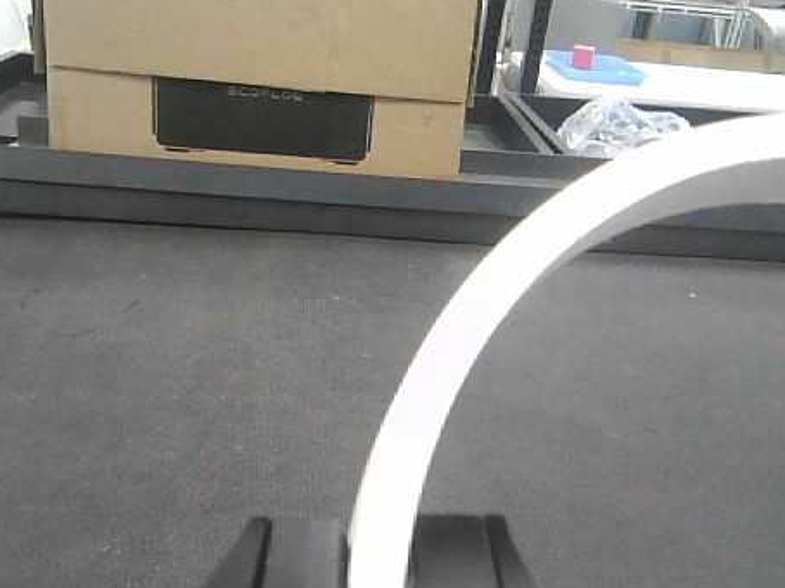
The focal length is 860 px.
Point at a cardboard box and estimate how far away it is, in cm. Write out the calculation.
Pixel: (185, 56)
Edges: (47, 44), (469, 78)
Apparent size = √((469 - 47)² + (78 - 44)²) = 423 px
Physical size ≈ 44.8 cm
Distance from the camera = focal length × physical size / apparent size = 860 × 44.8 / 423 = 91.1 cm
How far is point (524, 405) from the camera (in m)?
0.713
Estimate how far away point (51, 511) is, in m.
0.550
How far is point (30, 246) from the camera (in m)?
0.910
